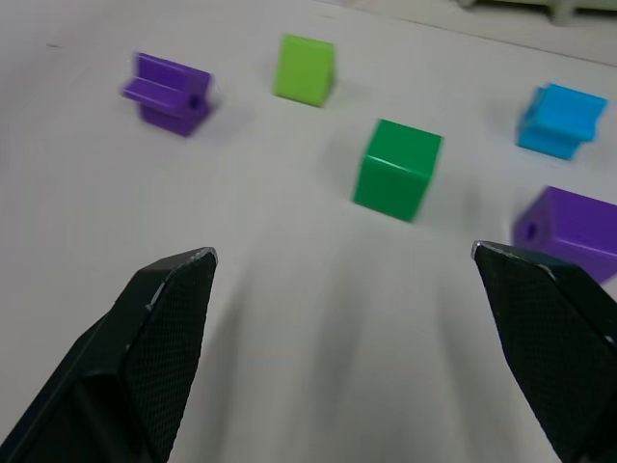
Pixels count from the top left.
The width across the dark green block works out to three centimetres.
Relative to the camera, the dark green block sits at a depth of fifteen centimetres.
